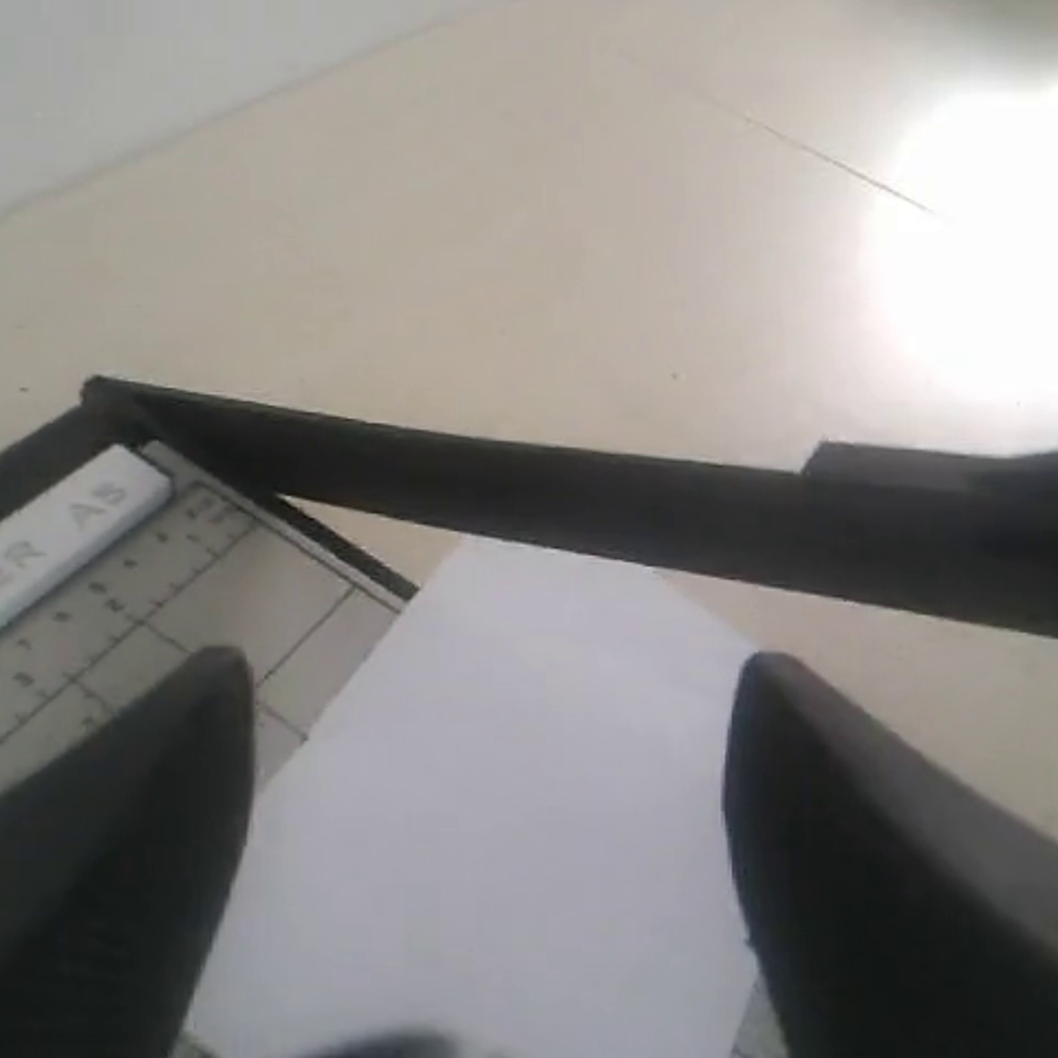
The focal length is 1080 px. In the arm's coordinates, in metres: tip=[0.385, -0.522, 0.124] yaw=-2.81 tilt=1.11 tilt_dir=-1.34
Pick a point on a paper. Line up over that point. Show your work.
Paper: pixel (512, 816)
Where the gripper would land: (399, 1047)
Offset right in the image ~ 0.021 m
Offset up in the image ~ 0.045 m
Image right, in the arm's axes = (cos(yaw), sin(yaw)) = (cos(-2.81), sin(-2.81)) = (-0.946, -0.326)
Image up, in the arm's axes = (-sin(yaw), cos(yaw)) = (0.326, -0.946)
Move = offset right * image right + offset up * image up = 0.021 * (-0.946, -0.326) + 0.045 * (0.326, -0.946) = (-0.005, -0.049) m
New position = tip + move = (0.385, -0.522) + (-0.005, -0.049) = (0.380, -0.571) m
Length of the move = sqrt((-0.005)**2 + (-0.049)**2) = 0.049 m
Lined up to begin with (within 0.02 m)? 0.049 >= 0.02, so no
